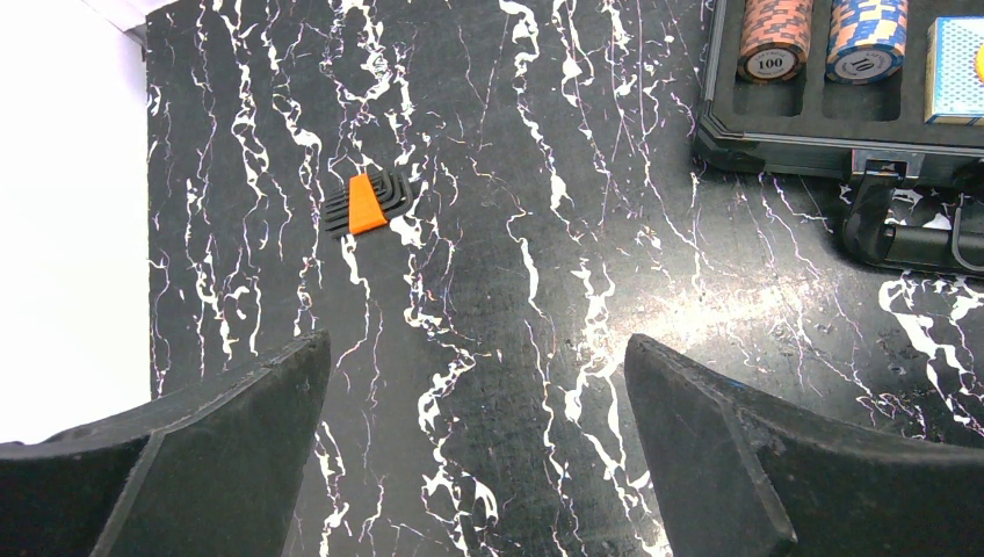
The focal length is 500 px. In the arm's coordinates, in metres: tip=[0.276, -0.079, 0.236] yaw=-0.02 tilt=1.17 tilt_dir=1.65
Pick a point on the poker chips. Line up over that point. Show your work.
Poker chips: pixel (775, 35)
Where the gripper would land: (549, 393)
Error right in the image ≈ 0.155 m
Error up in the image ≈ 0.212 m
Image right, in the arm's axes = (cos(yaw), sin(yaw)) = (cos(-0.02), sin(-0.02)) = (1.000, -0.020)
Image up, in the arm's axes = (-sin(yaw), cos(yaw)) = (0.020, 1.000)
Move = error right × image right + error up × image up = 0.155 × (1.000, -0.020) + 0.212 × (0.020, 1.000) = (0.159, 0.209) m
New position = tip + move = (0.276, -0.079) + (0.159, 0.209) = (0.435, 0.130) m
Distance to move = √(0.159² + 0.209²) = 0.263 m
Lined up before the move (within 0.02 m)? 0.263 ≥ 0.02, so no
